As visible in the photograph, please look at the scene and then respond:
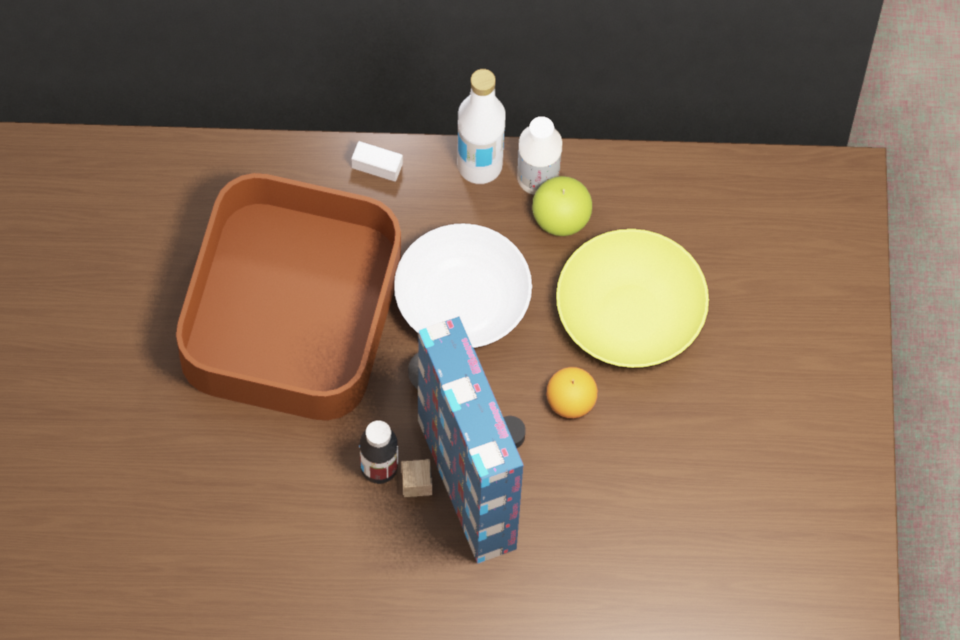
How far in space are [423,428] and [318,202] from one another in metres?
0.338

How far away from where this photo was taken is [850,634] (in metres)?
4.245

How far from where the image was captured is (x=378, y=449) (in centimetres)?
423.4

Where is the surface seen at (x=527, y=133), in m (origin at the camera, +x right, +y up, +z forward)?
(0.061, 0.241, 4.401)

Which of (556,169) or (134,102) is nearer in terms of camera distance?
(556,169)

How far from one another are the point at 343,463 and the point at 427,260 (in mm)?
298

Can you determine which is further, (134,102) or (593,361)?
(134,102)

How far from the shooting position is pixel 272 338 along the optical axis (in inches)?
173.03

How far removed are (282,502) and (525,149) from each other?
55.5 cm

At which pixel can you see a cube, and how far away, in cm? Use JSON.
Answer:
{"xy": [416, 478], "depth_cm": 428.3}

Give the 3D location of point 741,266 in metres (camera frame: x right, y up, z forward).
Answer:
(0.342, 0.070, 4.454)

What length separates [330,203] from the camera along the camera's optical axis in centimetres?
442.7

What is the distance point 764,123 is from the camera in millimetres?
5021

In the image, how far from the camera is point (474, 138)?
172.56 inches

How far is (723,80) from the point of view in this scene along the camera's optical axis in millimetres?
4904

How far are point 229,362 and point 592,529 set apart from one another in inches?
20.30

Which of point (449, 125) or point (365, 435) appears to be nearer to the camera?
point (365, 435)

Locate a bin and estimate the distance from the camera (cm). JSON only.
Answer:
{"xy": [289, 296], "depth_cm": 442.0}

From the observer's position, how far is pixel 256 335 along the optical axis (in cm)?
439.6
